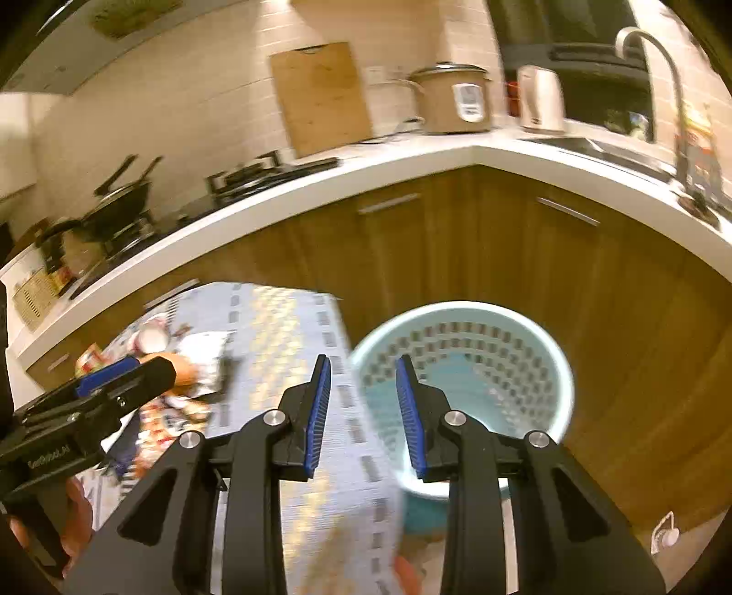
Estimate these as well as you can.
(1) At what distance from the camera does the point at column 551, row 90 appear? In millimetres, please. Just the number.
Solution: 550
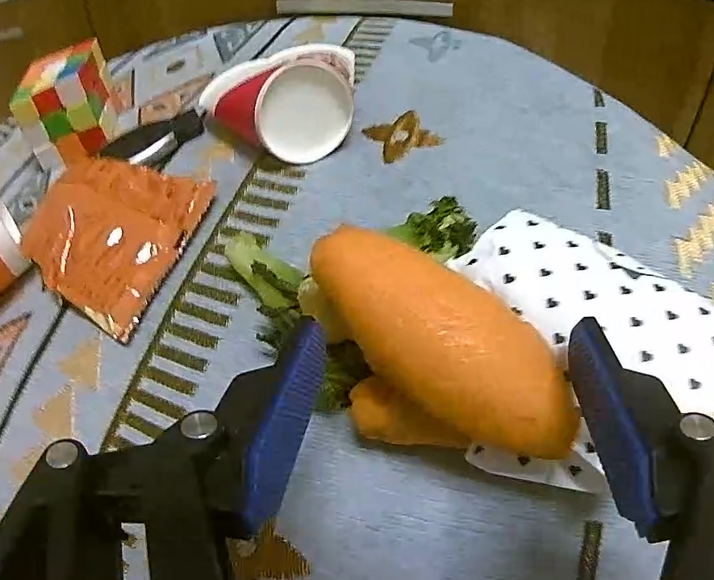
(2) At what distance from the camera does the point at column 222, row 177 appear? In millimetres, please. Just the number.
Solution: 246
